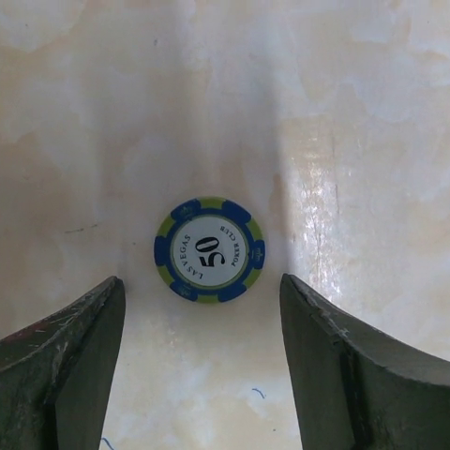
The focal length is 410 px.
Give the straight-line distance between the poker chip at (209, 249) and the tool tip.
1.3 cm

